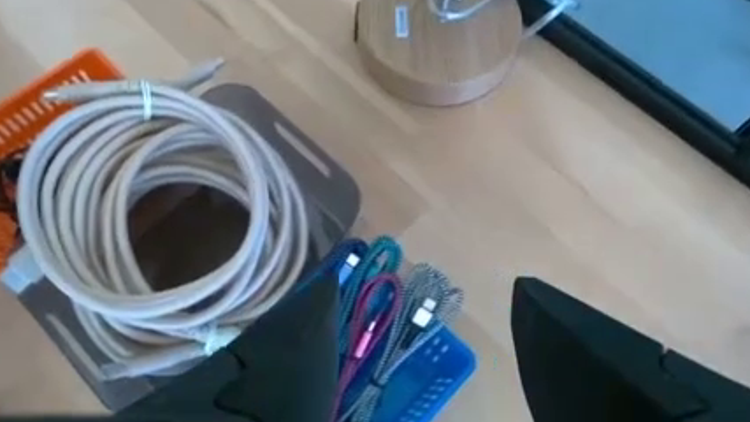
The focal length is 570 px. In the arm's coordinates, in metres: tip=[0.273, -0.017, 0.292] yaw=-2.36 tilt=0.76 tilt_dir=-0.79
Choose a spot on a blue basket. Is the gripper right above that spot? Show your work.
Blue basket: at (422, 387)
Where the gripper would land: (396, 403)
Offset right in the image ≈ 0.018 m
Offset up in the image ≈ 0.009 m
Image right, in the arm's axes = (cos(yaw), sin(yaw)) = (cos(-2.36), sin(-2.36)) = (-0.710, -0.704)
Image up, in the arm's axes = (-sin(yaw), cos(yaw)) = (0.704, -0.710)
Move = offset right · image right + offset up · image up = 0.018 · (-0.710, -0.704) + 0.009 · (0.704, -0.710) = (-0.006, -0.019) m
Goal = tip + move = (0.273, -0.017) + (-0.006, -0.019) = (0.267, -0.036) m
Length of the move = √((-0.006)² + (-0.019)²) = 0.01992 m
Lined up (within 0.02 m)? 0.01992 < 0.02, so yes
